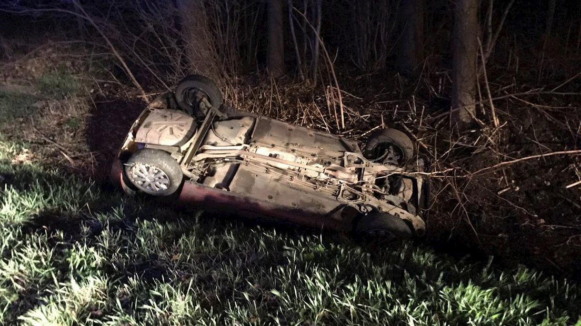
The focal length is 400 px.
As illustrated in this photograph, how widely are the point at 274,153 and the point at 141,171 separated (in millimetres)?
1539

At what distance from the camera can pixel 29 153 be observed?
238 inches

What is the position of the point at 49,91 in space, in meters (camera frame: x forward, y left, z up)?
(7.74, 4.72, 1.41)

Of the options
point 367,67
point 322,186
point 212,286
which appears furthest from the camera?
point 367,67

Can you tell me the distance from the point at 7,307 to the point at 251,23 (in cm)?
680

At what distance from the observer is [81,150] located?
6293 millimetres

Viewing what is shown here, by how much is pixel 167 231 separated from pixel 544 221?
4.41m

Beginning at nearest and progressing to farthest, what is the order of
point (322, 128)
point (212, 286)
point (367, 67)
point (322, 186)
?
point (212, 286)
point (322, 186)
point (322, 128)
point (367, 67)

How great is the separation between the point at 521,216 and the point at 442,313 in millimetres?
2916

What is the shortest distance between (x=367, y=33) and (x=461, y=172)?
373cm

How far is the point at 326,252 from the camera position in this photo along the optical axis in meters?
3.54

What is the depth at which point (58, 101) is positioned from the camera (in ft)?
24.0

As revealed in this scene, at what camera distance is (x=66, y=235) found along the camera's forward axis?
3789 mm

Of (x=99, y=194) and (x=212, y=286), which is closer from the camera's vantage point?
(x=212, y=286)

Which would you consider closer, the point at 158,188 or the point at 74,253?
the point at 74,253

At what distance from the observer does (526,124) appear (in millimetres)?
5590

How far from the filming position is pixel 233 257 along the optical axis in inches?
138

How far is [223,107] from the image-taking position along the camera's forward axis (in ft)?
17.8

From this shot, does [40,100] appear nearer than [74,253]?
No

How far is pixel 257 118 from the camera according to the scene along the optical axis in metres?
5.26

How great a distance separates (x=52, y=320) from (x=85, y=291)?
0.30 metres

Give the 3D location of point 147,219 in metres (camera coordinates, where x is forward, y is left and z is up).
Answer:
(4.15, 1.50, -0.59)

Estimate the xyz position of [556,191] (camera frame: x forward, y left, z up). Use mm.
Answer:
(4930, -3320, -358)
